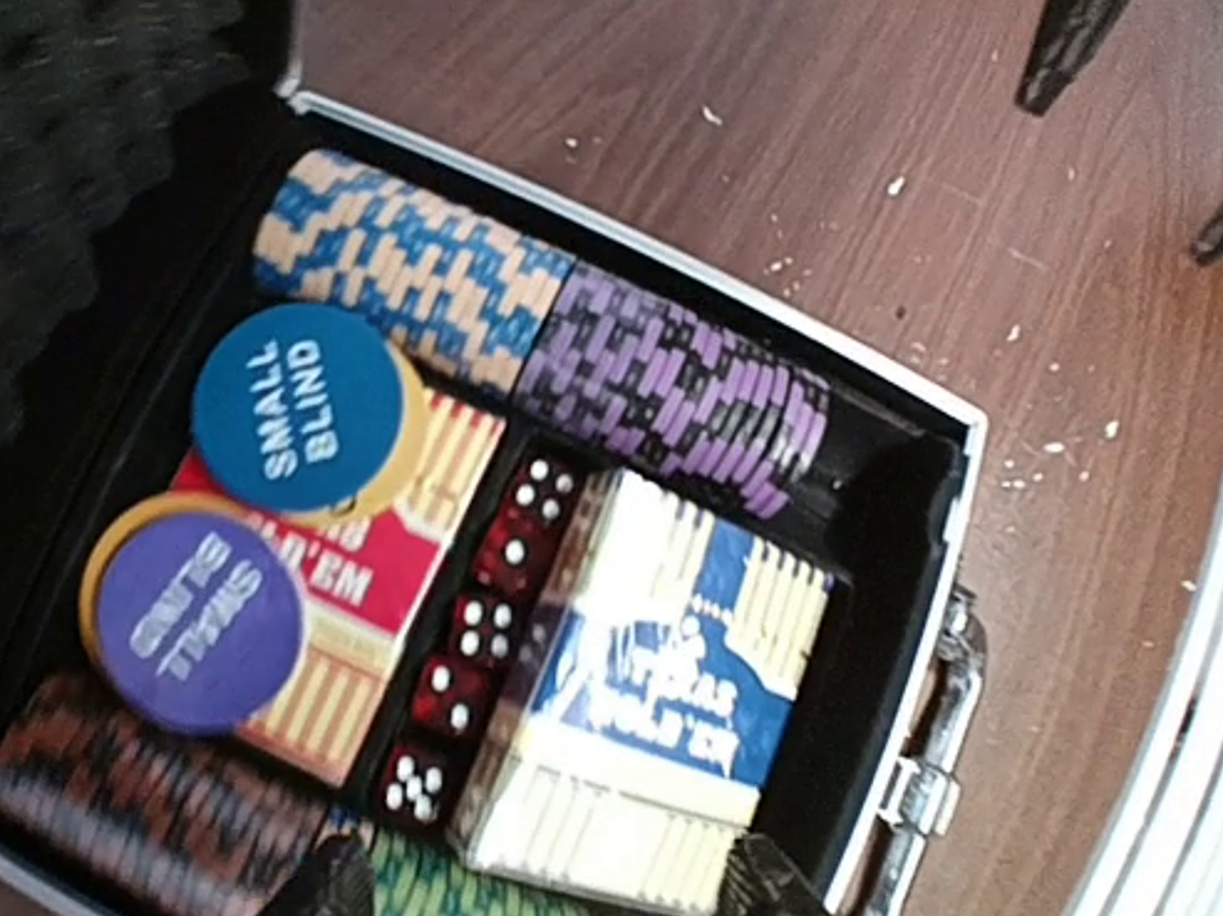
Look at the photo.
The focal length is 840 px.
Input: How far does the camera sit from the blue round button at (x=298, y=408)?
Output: 18.0cm
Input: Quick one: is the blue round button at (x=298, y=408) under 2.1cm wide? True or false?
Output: false
